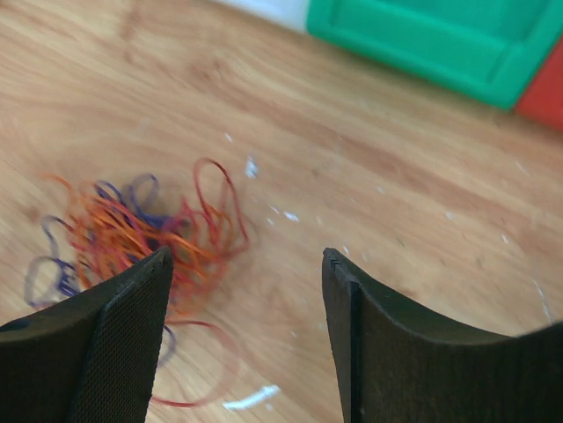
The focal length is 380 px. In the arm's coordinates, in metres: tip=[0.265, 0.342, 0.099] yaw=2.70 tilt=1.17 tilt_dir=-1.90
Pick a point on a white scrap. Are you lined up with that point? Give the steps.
White scrap: at (267, 391)
Spot straight below the gripper: (289, 280)
Error right in the image ≈ -0.015 m
Error up in the image ≈ -0.061 m
Image right, in the arm's axes = (cos(yaw), sin(yaw)) = (cos(2.70), sin(2.70)) = (-0.904, 0.427)
Image up, in the arm's axes = (-sin(yaw), cos(yaw)) = (-0.427, -0.904)
Move = error right × image right + error up × image up = -0.015 × (-0.904, 0.427) + (-0.061) × (-0.427, -0.904) = (0.040, 0.049) m
Goal = tip + move = (0.265, 0.342) + (0.040, 0.049) = (0.305, 0.391) m
Distance to move = √(0.040² + 0.049²) = 0.063 m
Lined up (within 0.02 m)? 0.063 ≥ 0.02, so no
